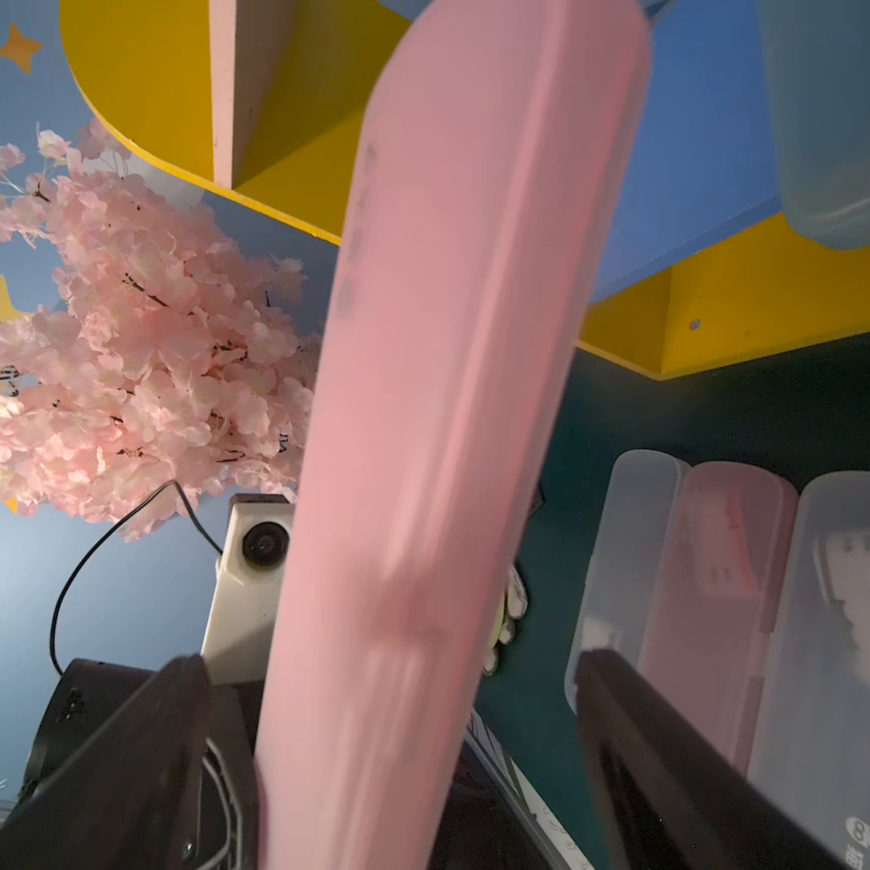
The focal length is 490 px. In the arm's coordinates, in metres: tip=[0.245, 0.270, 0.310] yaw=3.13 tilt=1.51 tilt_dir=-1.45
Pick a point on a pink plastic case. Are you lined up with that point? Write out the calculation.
Pink plastic case: pixel (719, 584)
Going straight down, the gripper lands at: (383, 687)
Gap right in the image ≈ -0.079 m (measured in the arm's xy plane; from this camera angle, the point appears right of the landing spot)
Gap up in the image ≈ 0.163 m
Image right, in the arm's axes = (cos(yaw), sin(yaw)) = (cos(3.13), sin(3.13)) = (-1.000, 0.012)
Image up, in the arm's axes = (-sin(yaw), cos(yaw)) = (-0.012, -1.000)
Move = gap right × image right + gap up × image up = -0.079 × (-1.000, 0.012) + 0.163 × (-0.012, -1.000) = (0.077, -0.164) m
Goal = tip + move = (0.245, 0.270) + (0.077, -0.164) = (0.322, 0.106) m
Distance to move = √(0.077² + (-0.164)²) = 0.181 m
Lined up (within 0.02 m)? 0.181 ≥ 0.02, so no
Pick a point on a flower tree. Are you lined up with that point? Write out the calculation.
Flower tree: pixel (119, 394)
Going straight down, the gripper lands at: (383, 687)
Gap right in the image ≈ -0.201 m
Gap up in the image ≈ 0.286 m
Image right, in the arm's axes = (cos(yaw), sin(yaw)) = (cos(3.13), sin(3.13)) = (-1.000, 0.012)
Image up, in the arm's axes = (-sin(yaw), cos(yaw)) = (-0.012, -1.000)
Move = gap right × image right + gap up × image up = -0.201 × (-1.000, 0.012) + 0.286 × (-0.012, -1.000) = (0.198, -0.288) m
Goal = tip + move = (0.245, 0.270) + (0.198, -0.288) = (0.443, -0.018) m
Distance to move = √(0.198² + (-0.288)²) = 0.349 m
Lined up (within 0.02 m)? 0.349 ≥ 0.02, so no
